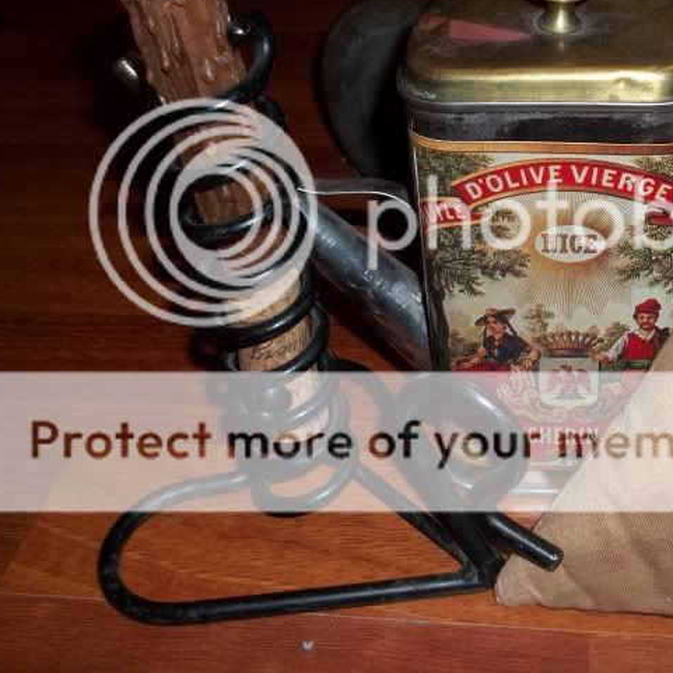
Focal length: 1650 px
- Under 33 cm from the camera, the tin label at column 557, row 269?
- No.
